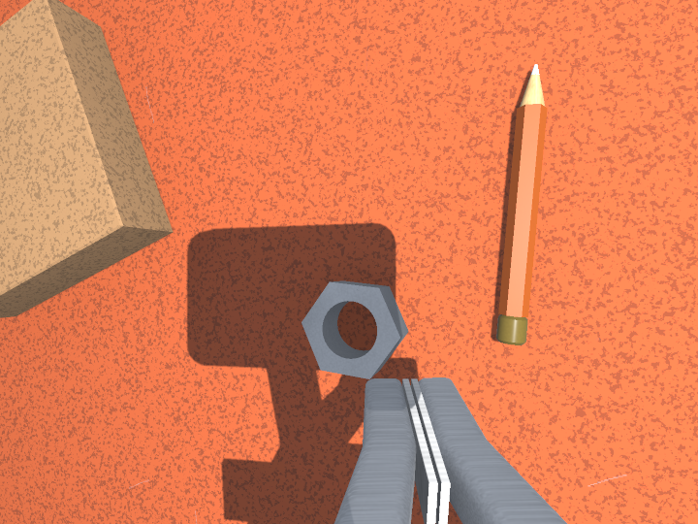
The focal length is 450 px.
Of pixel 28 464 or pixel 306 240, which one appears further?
pixel 28 464

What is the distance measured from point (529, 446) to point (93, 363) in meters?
0.195

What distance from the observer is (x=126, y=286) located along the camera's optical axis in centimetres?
20.9

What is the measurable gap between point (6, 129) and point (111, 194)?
6.4 centimetres

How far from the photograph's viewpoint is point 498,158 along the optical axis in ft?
0.526

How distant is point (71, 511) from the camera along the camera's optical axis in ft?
0.709

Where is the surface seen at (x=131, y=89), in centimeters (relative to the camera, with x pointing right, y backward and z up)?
(-10.2, -21.0, 8.1)

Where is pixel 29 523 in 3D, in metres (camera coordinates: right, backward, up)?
(-0.161, -0.224, -0.131)

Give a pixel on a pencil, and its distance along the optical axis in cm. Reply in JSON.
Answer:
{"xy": [523, 214], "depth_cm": 14.9}

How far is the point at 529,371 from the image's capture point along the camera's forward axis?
0.512ft

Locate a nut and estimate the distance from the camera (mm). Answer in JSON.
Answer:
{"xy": [331, 339], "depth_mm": 167}

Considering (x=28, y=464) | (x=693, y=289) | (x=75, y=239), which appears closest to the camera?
(x=693, y=289)

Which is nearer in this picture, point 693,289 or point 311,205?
point 693,289

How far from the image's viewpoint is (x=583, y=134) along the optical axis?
0.152 meters

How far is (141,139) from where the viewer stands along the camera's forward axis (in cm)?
20.8

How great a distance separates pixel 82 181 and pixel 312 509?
160 millimetres

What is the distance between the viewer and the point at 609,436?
14.8 cm

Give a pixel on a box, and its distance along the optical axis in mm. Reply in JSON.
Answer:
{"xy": [66, 159], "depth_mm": 181}

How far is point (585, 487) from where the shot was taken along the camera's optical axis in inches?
5.91

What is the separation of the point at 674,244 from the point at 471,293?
6.5cm
